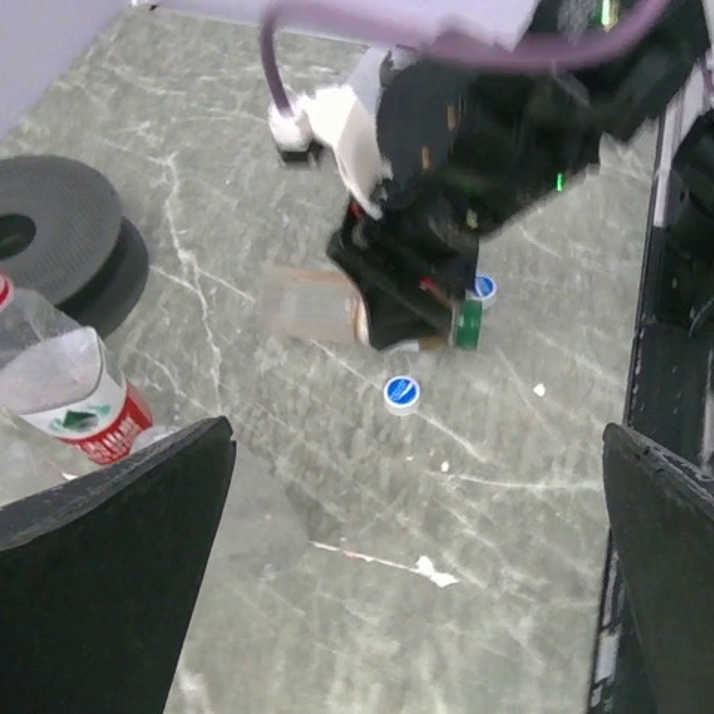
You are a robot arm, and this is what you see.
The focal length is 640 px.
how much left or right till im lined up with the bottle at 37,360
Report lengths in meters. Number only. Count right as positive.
-0.233
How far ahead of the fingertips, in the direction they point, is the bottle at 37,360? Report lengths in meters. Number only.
0.154
